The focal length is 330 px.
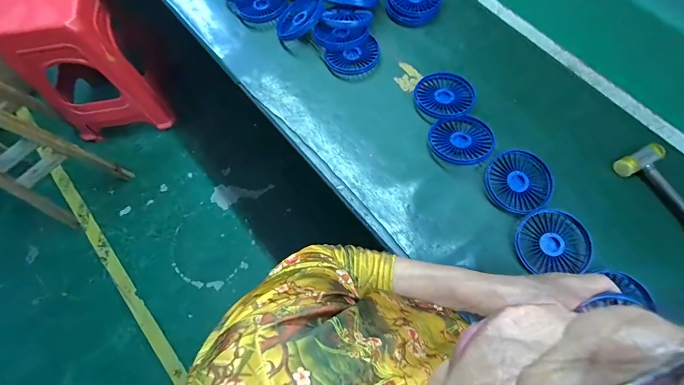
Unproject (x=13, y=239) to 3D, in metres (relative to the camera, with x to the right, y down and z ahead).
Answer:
(-1.139, 0.162, 1.128)

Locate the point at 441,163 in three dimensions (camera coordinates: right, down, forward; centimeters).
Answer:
(14.1, -4.1, 45.9)

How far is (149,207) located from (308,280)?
3.696 ft

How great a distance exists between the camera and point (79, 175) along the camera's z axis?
4.054 ft

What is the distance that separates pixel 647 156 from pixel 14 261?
168.3 centimetres

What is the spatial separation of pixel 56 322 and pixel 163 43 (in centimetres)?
101.0

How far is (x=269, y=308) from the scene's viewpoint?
21.8 centimetres

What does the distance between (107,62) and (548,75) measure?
117.4 centimetres

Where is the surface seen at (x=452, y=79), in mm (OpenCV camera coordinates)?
(169, -174, 499)

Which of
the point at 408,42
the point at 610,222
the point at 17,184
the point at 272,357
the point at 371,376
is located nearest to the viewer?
the point at 272,357

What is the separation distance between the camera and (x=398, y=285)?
35.0 centimetres

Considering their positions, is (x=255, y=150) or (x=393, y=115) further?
(x=255, y=150)

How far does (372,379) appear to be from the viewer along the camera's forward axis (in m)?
0.194

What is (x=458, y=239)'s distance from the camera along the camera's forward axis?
0.442 metres

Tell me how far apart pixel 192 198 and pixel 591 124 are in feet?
3.859

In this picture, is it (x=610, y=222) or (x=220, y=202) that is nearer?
(x=610, y=222)

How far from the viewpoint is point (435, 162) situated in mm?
462

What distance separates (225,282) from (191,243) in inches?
7.41

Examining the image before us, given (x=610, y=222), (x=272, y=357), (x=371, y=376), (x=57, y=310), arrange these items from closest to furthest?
(x=272, y=357) → (x=371, y=376) → (x=610, y=222) → (x=57, y=310)

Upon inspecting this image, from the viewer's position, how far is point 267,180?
120.4 centimetres

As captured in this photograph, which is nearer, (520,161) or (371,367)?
(371,367)

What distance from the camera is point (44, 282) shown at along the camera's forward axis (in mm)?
1090

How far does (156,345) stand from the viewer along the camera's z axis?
3.367ft
